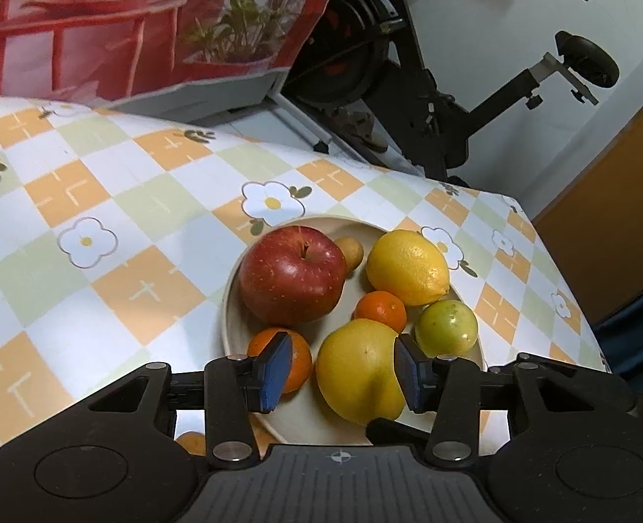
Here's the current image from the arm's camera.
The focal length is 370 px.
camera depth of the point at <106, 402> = 8 cm
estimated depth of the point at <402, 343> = 14 cm
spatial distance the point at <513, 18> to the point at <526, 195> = 67 cm
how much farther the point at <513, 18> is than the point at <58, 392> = 78 cm
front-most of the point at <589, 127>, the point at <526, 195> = The point at <589, 127>
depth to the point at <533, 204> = 121 cm
